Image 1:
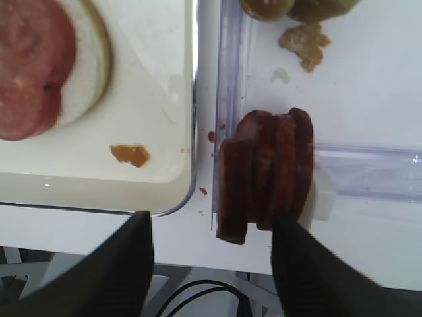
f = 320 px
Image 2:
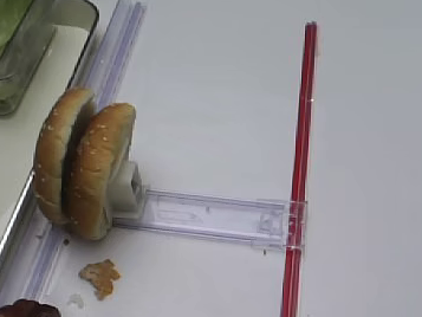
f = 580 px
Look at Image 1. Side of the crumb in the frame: right.
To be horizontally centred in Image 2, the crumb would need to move right.
